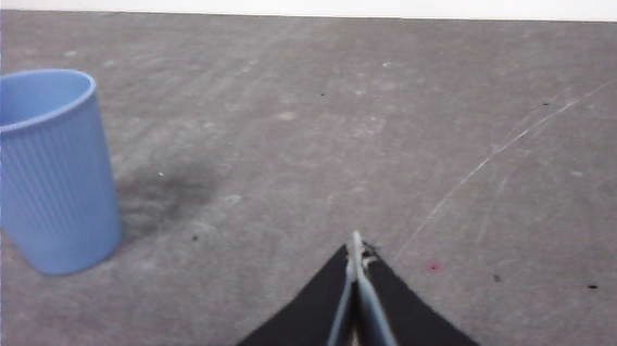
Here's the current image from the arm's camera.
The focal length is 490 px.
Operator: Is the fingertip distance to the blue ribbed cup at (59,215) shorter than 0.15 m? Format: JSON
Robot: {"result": false}
